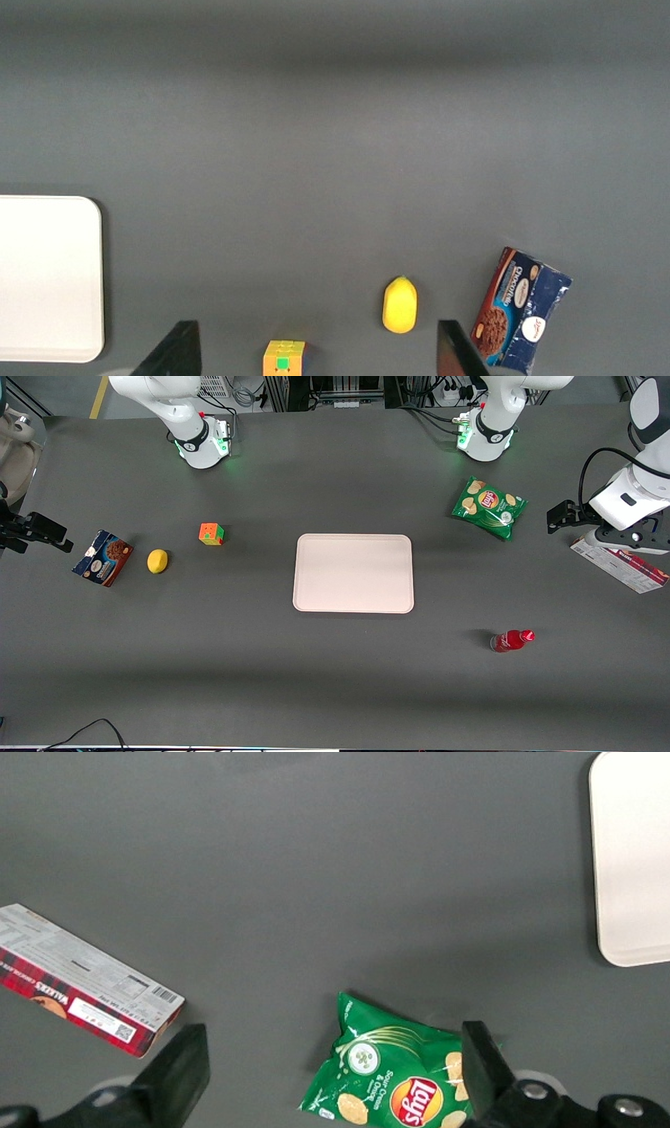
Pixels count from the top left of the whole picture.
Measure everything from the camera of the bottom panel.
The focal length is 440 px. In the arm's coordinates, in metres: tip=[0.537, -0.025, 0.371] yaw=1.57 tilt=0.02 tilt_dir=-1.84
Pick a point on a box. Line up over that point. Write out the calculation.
Box: pixel (84, 981)
Going straight down, the gripper lands at: (358, 878)
Error right in the picture ~ -0.304 m
Error up in the picture ~ -0.102 m
Picture right, in the arm's axes = (cos(yaw), sin(yaw)) = (cos(1.57), sin(1.57)) = (0.001, 1.000)
Picture up, in the arm's axes = (-sin(yaw), cos(yaw)) = (-1.000, 0.001)
Move = error right * picture right + error up * picture up = -0.304 * (0.001, 1.000) + (-0.102) * (-1.000, 0.001) = (0.102, -0.304) m
New position = tip + move = (0.537, -0.025) + (0.102, -0.304) = (0.639, -0.329) m
Length of the move = sqrt(0.102**2 + (-0.304)**2) = 0.321 m
Lined up before the move (within 0.02 m)? 0.321 >= 0.02, so no
